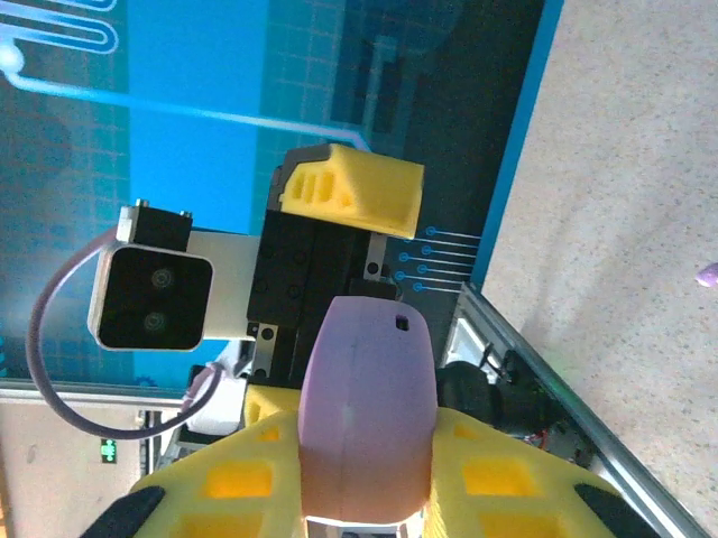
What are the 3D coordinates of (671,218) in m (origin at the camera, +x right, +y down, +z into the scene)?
(0.285, -0.051, 0.398)

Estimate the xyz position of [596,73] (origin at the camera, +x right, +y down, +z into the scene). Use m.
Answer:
(0.283, -0.240, 0.521)

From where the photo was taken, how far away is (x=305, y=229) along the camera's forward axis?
198 millimetres

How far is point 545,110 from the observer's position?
2.039 feet

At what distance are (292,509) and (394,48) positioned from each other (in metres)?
0.721

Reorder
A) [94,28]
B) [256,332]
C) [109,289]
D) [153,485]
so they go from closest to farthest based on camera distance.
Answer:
[153,485], [109,289], [256,332], [94,28]

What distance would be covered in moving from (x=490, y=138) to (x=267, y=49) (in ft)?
1.267

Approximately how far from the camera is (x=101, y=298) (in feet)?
0.541

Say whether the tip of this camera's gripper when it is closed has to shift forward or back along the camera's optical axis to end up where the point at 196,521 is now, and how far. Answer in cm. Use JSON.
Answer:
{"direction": "back", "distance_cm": 3.5}

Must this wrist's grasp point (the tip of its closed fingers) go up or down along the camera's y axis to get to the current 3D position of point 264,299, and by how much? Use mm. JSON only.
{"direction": "up", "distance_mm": 23}

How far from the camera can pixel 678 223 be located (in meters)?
0.390

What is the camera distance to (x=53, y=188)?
26.94 inches

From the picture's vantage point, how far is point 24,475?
2.641 metres

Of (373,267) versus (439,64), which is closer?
(373,267)

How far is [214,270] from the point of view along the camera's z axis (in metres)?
0.203

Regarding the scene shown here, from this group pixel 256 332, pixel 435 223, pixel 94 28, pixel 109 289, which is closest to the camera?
pixel 109 289

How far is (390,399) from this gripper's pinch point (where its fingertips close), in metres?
0.016

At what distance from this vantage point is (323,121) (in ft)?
2.301

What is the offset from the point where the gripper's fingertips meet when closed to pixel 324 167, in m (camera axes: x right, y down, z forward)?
(-0.014, -0.071, 0.059)

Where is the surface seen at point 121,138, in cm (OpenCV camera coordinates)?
(-36.8, -20.8, 67.1)

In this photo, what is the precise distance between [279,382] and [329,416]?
0.124m

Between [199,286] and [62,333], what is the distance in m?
0.768

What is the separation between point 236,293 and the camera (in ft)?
0.685

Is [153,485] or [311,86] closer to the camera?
[153,485]

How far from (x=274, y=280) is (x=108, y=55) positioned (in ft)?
2.057

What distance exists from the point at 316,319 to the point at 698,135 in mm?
390

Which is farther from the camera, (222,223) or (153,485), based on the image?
(222,223)
